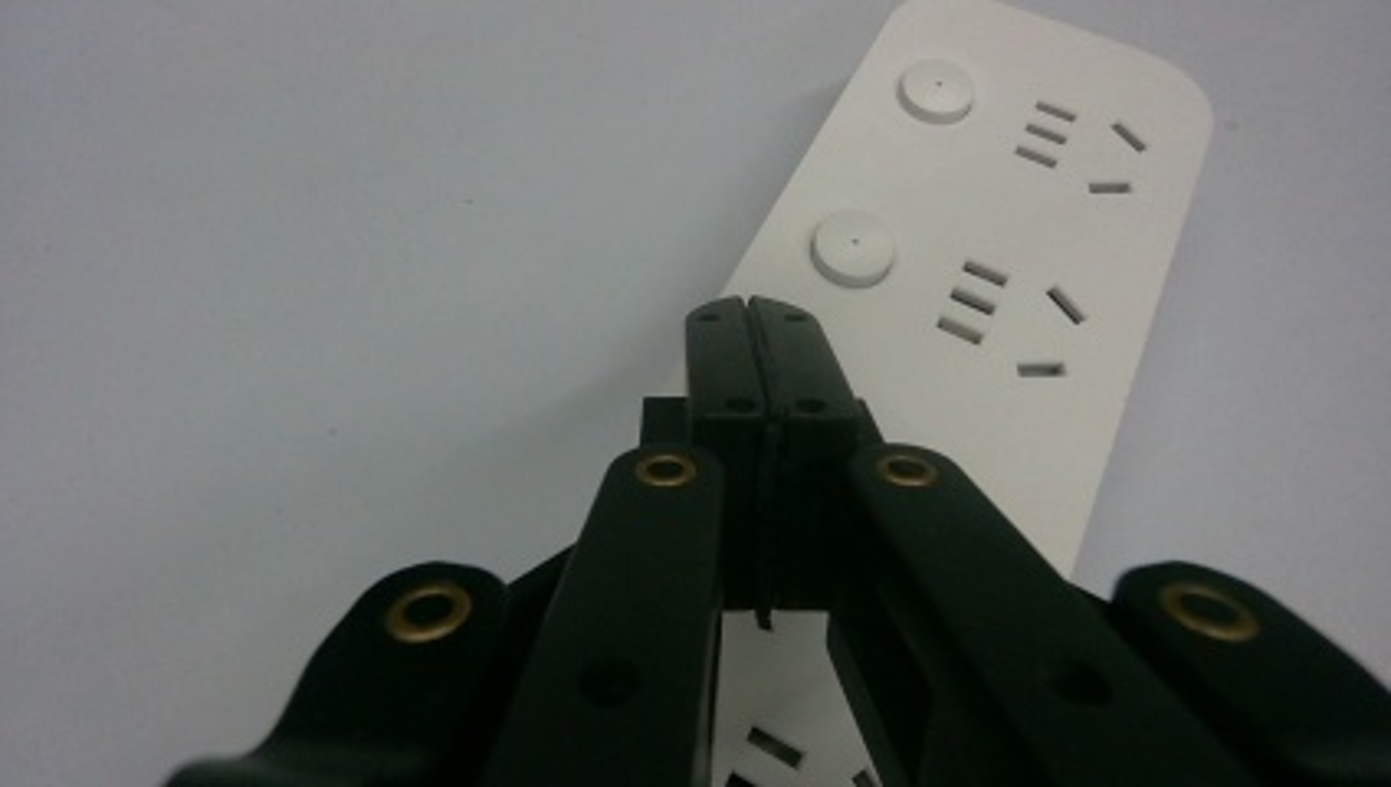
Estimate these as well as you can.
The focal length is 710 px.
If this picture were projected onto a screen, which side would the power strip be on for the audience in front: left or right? Right
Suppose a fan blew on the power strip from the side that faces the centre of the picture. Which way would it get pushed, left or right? Right
